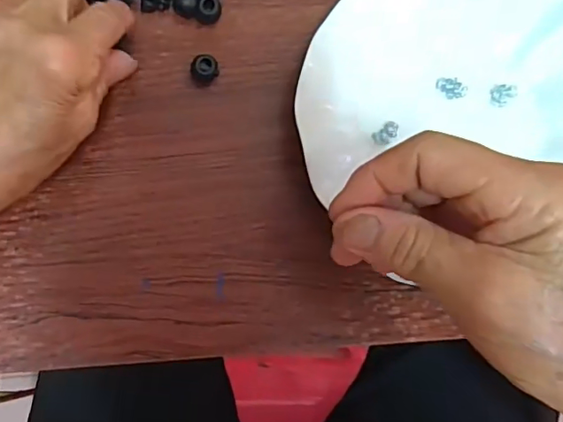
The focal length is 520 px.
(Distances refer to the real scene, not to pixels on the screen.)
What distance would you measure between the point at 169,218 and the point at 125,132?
56 mm

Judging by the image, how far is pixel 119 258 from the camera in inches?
10.72

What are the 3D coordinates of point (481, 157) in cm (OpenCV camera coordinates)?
(6.6, -1.9, 18.7)

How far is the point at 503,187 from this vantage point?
185 mm

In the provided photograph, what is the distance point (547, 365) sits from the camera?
0.185 m

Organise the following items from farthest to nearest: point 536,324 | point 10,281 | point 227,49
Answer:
1. point 227,49
2. point 10,281
3. point 536,324

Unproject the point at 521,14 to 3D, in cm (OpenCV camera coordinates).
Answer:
(13.6, -11.5, 31.6)

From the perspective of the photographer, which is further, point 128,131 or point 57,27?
point 128,131

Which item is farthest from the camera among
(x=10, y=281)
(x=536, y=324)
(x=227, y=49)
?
(x=227, y=49)

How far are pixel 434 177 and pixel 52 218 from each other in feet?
0.634

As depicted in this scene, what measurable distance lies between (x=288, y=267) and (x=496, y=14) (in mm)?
190

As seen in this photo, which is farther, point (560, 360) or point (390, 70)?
point (390, 70)

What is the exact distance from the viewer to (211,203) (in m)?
0.285

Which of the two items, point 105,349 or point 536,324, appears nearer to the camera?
point 536,324

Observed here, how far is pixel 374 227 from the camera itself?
0.206 meters

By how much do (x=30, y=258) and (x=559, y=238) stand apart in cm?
23.8

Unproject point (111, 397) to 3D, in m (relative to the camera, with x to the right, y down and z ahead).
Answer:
(-0.134, 0.144, 0.397)

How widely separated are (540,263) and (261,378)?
39.2 centimetres

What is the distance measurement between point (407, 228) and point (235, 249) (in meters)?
0.109

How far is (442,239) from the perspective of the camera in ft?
0.655

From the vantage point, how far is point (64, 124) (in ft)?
0.699

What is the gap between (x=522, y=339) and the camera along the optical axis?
18.4 cm

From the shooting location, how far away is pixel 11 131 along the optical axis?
0.647 ft
